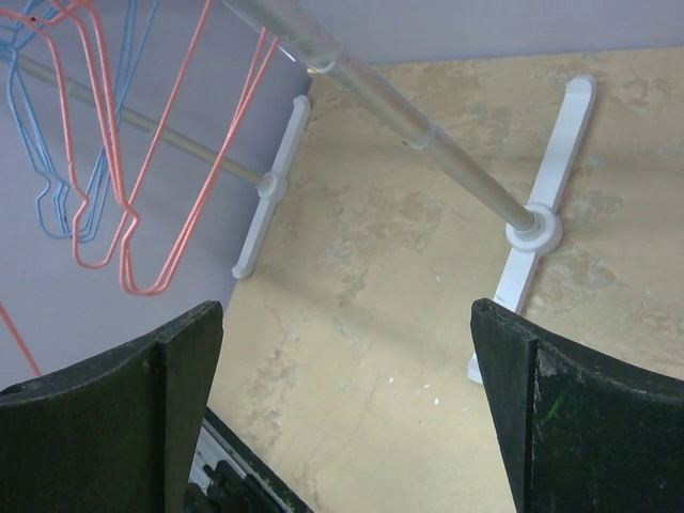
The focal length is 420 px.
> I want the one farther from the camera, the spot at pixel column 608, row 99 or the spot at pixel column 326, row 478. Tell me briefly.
The spot at pixel column 326, row 478, by depth.
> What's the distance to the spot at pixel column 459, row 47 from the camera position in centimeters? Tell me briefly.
60.8 centimeters from the camera.
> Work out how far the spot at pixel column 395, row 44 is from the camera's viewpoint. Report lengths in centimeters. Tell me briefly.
Maybe 66.5 centimeters.
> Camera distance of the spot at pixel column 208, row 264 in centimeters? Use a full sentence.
The camera is 83.9 centimeters from the spot at pixel column 208, row 264.
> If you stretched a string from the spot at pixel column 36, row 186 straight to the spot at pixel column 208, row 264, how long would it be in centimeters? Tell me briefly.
Straight line: 31.2 centimeters.
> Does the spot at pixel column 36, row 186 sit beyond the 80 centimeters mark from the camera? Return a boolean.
False
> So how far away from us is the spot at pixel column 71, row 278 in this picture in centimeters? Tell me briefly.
Its depth is about 67.6 centimeters.
